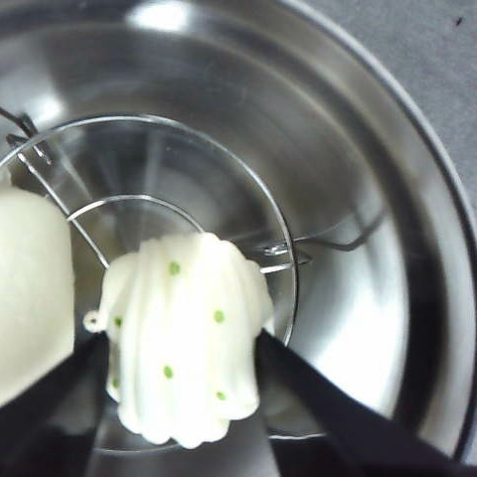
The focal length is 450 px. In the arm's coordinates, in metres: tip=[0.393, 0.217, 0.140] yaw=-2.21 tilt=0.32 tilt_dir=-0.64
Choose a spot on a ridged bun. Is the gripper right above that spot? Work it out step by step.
Ridged bun: pixel (189, 338)
Where the gripper would land: (184, 344)
Error right in the image ≈ 0.001 m
Error up in the image ≈ 0.006 m
Image right, in the arm's axes = (cos(yaw), sin(yaw)) = (cos(-2.21), sin(-2.21)) = (-0.597, -0.803)
Image up, in the arm's axes = (-sin(yaw), cos(yaw)) = (0.803, -0.597)
Move = error right × image right + error up × image up = 0.001 × (-0.597, -0.803) + 0.006 × (0.803, -0.597) = (0.004, -0.004) m
Target = tip + move = (0.393, 0.217) + (0.004, -0.004) = (0.397, 0.213) m
Length of the move = √(0.004² + (-0.004)²) = 0.006 m
Lined up (within 0.02 m)? 0.006 < 0.02, so yes
